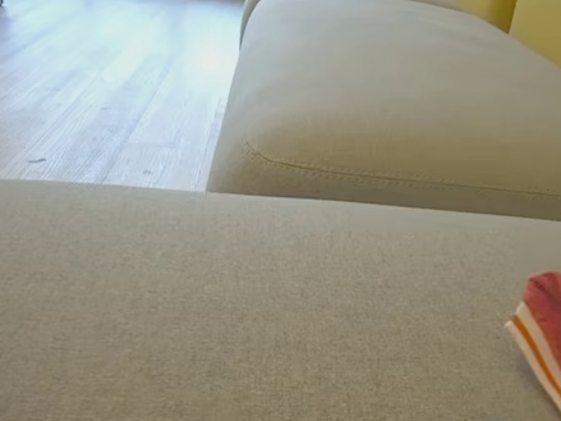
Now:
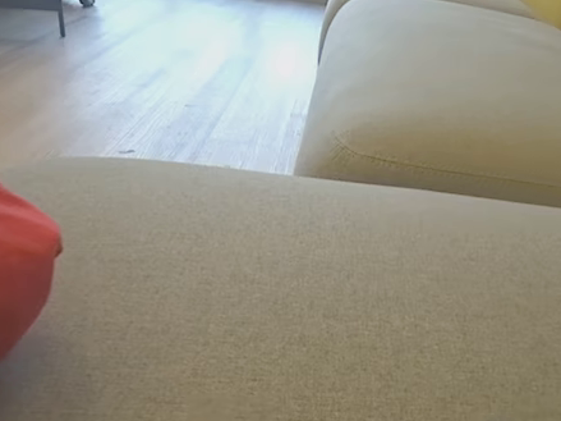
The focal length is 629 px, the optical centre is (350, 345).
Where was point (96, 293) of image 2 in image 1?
out of view
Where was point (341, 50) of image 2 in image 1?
[257, 47]
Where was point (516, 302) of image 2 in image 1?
[438, 338]
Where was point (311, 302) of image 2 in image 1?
[193, 356]
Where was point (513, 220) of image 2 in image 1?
[435, 236]
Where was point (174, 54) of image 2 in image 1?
[89, 55]
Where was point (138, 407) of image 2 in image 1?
out of view
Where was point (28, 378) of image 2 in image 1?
out of view
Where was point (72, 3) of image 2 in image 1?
out of view
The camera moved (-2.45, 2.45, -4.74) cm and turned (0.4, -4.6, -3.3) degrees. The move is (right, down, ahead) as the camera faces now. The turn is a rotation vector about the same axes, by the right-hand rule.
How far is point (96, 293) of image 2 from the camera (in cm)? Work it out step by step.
Match in image 1: out of view, so can't triangulate
Depth by eye ≈ 30.0 cm
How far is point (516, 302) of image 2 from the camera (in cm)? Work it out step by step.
Match in image 1: (438, 338)
Lens distortion: small
With the camera's turn undone = (438, 338) rotated by (-0.4, 4.6, 3.3) degrees = (490, 349)
Parallax in y = 349 - 302 = 47 px
Pixels from centre = 349 - 345 = 4 px
Depth = (focal length · move down - pixels from centre · move ahead) / parallax = (629 · 2.45 - 4 · (-4.74)) / 47 = (1541.05 - (-18.96)) / 47 = 1560.01 / 47 = 33.2 cm
